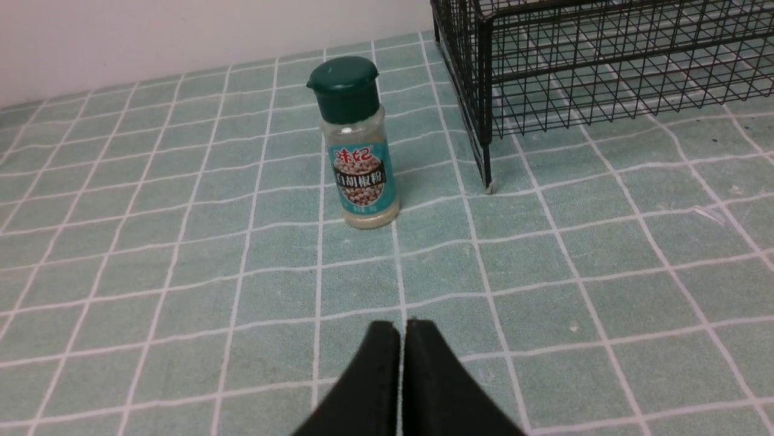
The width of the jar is 3.4 cm.
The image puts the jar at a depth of 30.3 cm.
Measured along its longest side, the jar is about 10.4 cm.
